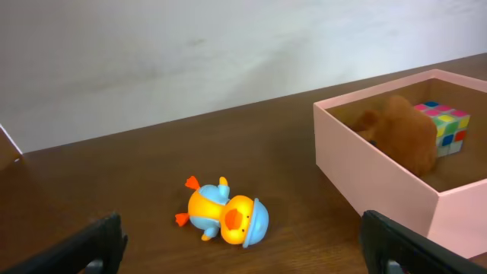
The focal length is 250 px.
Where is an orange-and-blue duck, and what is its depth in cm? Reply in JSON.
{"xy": [236, 216], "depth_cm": 26.9}
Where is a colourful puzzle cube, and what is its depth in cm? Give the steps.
Location: (450, 118)
Endpoints: (438, 103), (460, 149)
Apparent span = sqrt((460 - 438)^2 + (149 - 103)^2) = 51 px
Real span: about 6.6 cm
Distance from the camera = focal length * real span / apparent span = 250 * 6.6 / 51 = 32.4 cm
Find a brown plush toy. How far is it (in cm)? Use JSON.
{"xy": [398, 129], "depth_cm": 29.2}
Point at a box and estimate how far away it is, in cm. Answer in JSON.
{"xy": [435, 202], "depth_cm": 17.8}
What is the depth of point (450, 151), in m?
0.33
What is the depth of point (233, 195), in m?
0.35
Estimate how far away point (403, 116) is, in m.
0.29
